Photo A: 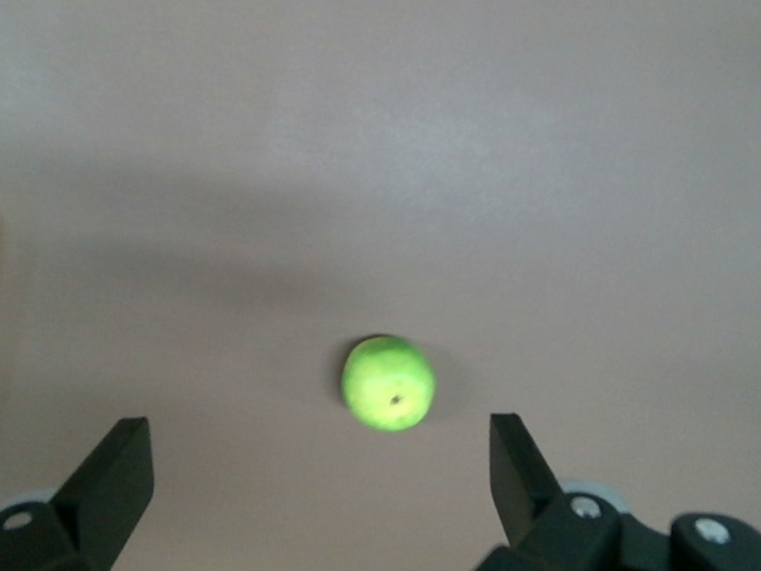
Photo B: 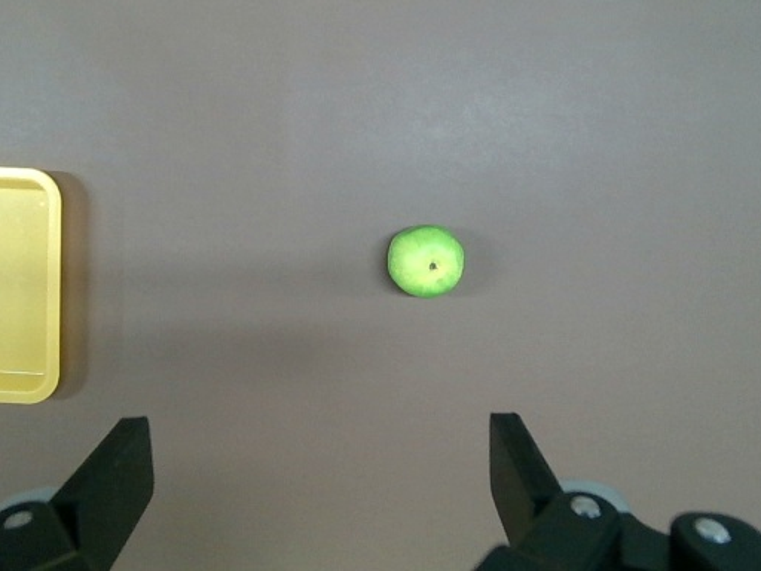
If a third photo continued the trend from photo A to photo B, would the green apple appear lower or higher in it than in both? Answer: higher
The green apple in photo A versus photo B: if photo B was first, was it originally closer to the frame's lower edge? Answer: no
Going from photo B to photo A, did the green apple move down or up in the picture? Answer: down
